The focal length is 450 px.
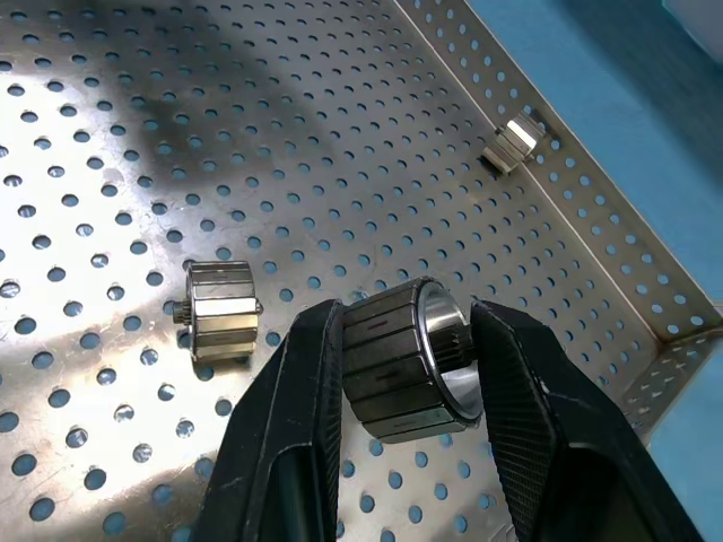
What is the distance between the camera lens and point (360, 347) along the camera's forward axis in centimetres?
9.7

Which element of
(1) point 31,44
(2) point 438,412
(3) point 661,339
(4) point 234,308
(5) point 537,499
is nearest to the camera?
(5) point 537,499

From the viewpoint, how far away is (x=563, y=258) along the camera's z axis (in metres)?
0.268

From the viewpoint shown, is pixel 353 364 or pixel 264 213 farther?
pixel 264 213

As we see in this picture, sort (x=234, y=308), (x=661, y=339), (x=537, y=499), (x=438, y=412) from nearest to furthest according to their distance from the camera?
1. (x=537, y=499)
2. (x=438, y=412)
3. (x=234, y=308)
4. (x=661, y=339)

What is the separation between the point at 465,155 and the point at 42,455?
0.827ft

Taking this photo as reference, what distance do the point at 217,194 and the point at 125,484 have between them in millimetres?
119

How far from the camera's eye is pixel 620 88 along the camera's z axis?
396mm

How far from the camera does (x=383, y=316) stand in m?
0.100

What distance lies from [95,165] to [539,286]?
0.228 metres

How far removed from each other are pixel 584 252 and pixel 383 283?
0.146 m

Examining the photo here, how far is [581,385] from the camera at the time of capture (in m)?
0.067

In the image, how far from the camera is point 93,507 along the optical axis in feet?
0.445

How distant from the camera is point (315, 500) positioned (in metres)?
0.063

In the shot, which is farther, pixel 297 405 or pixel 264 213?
pixel 264 213

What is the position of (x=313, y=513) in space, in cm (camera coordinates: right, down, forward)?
(-0.6, 3.4, 6.3)

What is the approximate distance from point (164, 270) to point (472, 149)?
0.198 m

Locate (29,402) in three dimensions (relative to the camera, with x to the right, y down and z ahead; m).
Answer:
(-0.105, 0.042, 0.141)

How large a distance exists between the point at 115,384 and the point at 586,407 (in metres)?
0.148

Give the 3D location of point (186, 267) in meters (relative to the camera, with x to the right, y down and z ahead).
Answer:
(-0.070, -0.002, 0.181)

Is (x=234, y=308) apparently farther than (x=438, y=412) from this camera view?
Yes

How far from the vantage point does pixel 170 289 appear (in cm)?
17.4

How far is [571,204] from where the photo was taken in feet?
0.923
